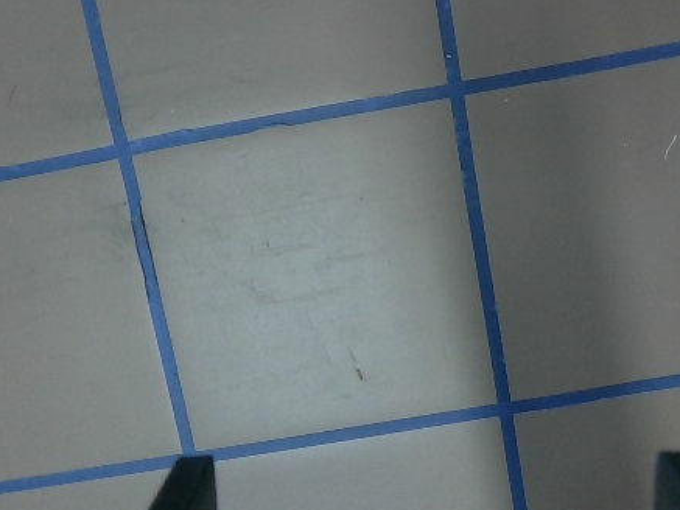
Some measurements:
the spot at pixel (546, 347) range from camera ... 52.8 cm
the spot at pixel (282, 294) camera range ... 53.4 cm
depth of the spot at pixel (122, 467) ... 56.9 cm
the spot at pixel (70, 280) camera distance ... 54.2 cm
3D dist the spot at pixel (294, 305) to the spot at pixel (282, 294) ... 1.2 cm
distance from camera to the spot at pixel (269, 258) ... 52.9 cm
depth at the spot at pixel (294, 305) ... 53.5 cm
